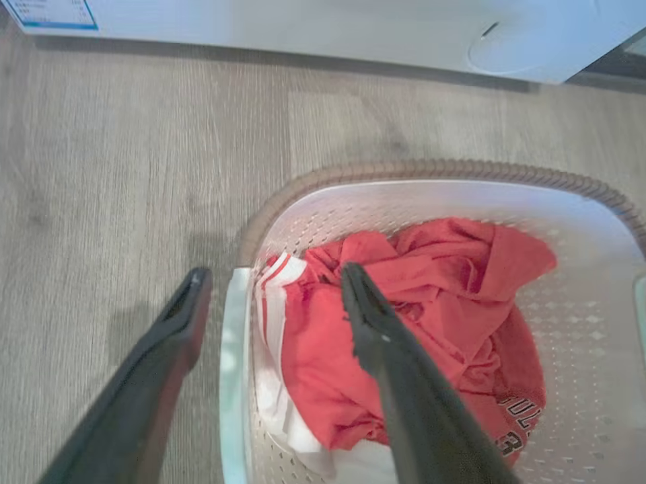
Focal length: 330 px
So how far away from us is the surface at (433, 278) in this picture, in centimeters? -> 27.0cm
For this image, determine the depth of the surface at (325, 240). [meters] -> 0.285m
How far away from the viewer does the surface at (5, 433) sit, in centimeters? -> 23.3cm
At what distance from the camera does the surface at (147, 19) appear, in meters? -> 0.265m
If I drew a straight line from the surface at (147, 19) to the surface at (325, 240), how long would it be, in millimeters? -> 250mm
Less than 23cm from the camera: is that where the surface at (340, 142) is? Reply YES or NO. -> NO
